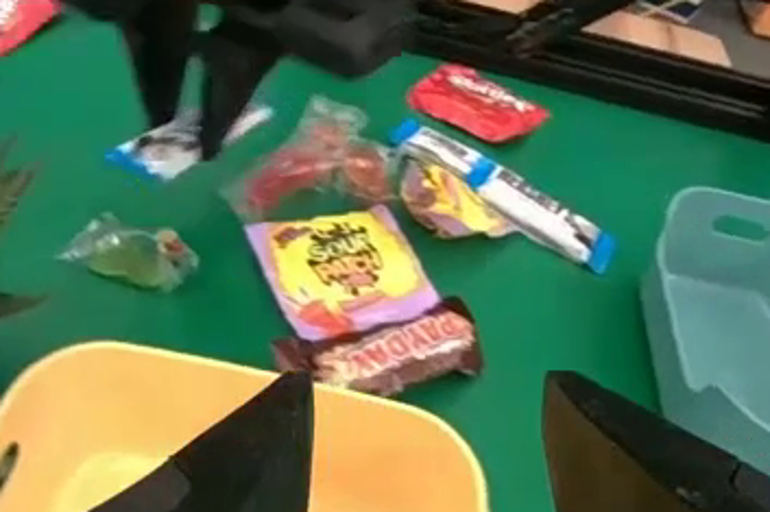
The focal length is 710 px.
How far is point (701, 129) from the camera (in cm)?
52.2
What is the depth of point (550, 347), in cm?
35.2
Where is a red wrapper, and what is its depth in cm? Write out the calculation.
Pixel: (454, 96)
Opposite edges: (423, 78), (530, 132)
Apparent size = √((530 − 423)² + (132 − 78)²) = 120 px
True size ≈ 8.4 cm
Distance from the camera = focal length × true size / apparent size = 710 × 8.4 / 120 = 49.7 cm
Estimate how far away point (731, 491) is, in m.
0.066
